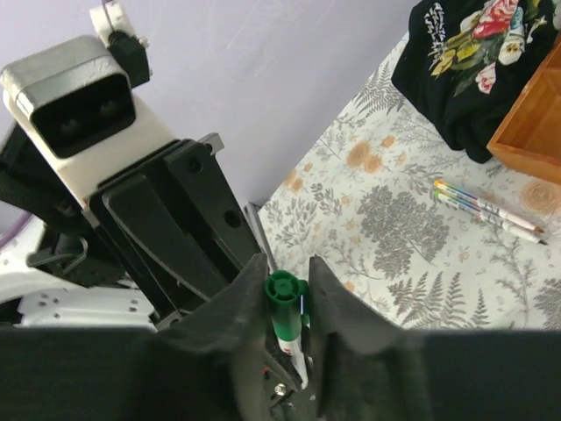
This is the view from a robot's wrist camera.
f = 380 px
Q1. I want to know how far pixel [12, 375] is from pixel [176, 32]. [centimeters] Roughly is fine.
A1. 64 centimeters

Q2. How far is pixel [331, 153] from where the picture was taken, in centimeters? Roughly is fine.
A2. 65 centimeters

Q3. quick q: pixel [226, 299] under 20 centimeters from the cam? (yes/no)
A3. yes

